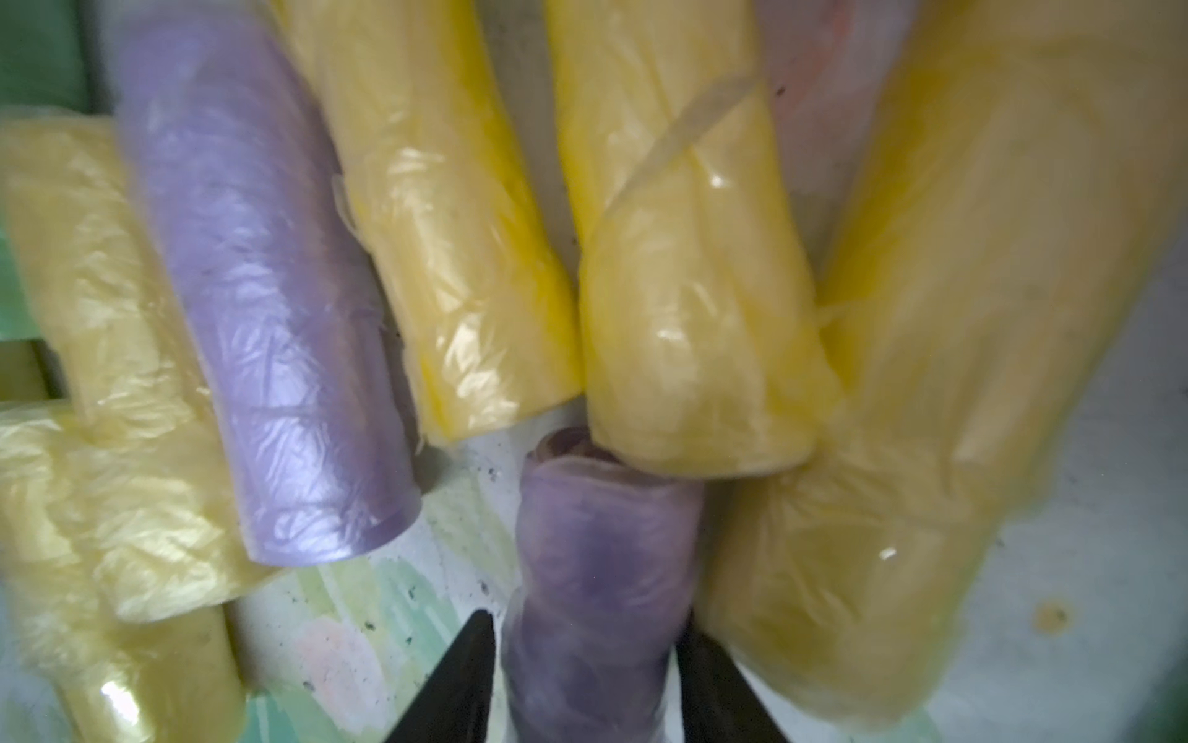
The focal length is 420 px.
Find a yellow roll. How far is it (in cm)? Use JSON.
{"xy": [393, 63], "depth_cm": 6.5}
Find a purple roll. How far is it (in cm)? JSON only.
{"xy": [224, 140], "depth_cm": 7.4}
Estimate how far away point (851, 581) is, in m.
0.07
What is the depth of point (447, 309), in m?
0.07
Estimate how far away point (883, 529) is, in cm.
6.5
